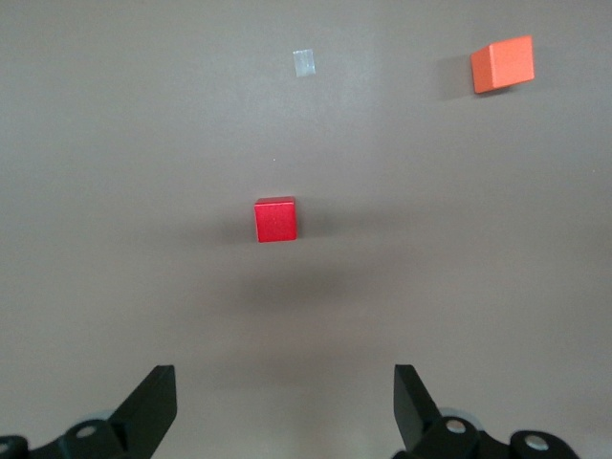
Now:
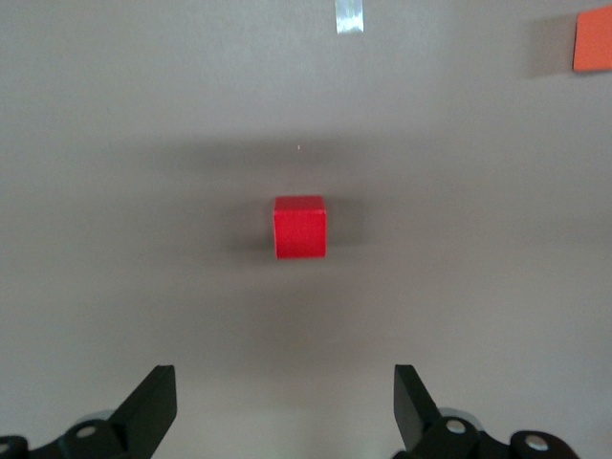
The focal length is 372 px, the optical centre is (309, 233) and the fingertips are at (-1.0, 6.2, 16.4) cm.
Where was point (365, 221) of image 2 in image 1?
[329, 214]
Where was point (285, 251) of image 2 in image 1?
[264, 235]
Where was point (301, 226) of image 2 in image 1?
[275, 213]
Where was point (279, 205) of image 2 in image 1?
[259, 201]
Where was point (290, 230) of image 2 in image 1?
[267, 216]
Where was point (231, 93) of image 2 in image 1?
[223, 122]
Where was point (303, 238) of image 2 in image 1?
[278, 223]
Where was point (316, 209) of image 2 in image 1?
[287, 202]
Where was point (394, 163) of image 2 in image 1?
[348, 168]
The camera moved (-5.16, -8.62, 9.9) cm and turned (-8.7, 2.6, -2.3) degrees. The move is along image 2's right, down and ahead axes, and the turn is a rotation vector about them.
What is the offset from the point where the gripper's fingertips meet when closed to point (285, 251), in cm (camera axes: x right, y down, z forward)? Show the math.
In image 1: (264, 235)
Lens distortion: small
Without the rotation = (264, 235) rotated by (8.7, -2.6, 2.3) degrees = (247, 176)
Shift in y = 176 - 251 = -75 px
Pixels from centre = 176 - 233 = -57 px
Depth = (focal length × move down - pixels from centre × move ahead) / shift = (372 × (-8.62) - (-57) × 9.9) / (-75) = (-3206.64 - (-564.3)) / (-75) = -2642.34 / (-75) = 35.2 cm
Right of the camera = (x - centre x) × depth / focal length = (285 - 309) × 35.2 / 372 = -2.3 cm
Down from the camera = (y - centre y) × depth / focal length = (251 - 233) × 35.2 / 372 = 1.7 cm
Offset = (right, down, depth) - fingertips = (-2.3, 1.7, 35.2) - (-1.0, 6.2, 16.4) = (-1.3, -4.5, 18.8) cm
Would closing now pinch that exact spot? no
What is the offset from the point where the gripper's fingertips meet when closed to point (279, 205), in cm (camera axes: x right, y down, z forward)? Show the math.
In image 1: (259, 201)
Lens distortion: small
Without the rotation = (259, 201) rotated by (8.7, -2.6, 2.3) degrees = (243, 140)
Shift in y = 140 - 205 = -65 px
Pixels from centre = 140 - 233 = -93 px
Depth = (focal length × move down - pixels from centre × move ahead) / shift = (372 × (-8.62) - (-93) × 9.9) / (-65) = (-3206.64 - (-920.7)) / (-65) = -2285.94 / (-65) = 35.2 cm
Right of the camera = (x - centre x) × depth / focal length = (279 - 309) × 35.2 / 372 = -2.8 cm
Down from the camera = (y - centre y) × depth / focal length = (205 - 233) × 35.2 / 372 = -2.6 cm
Offset = (right, down, depth) - fingertips = (-2.8, -2.6, 35.2) - (-1.0, 6.2, 16.4) = (-1.8, -8.8, 18.8) cm
Would closing now pinch that exact spot? no
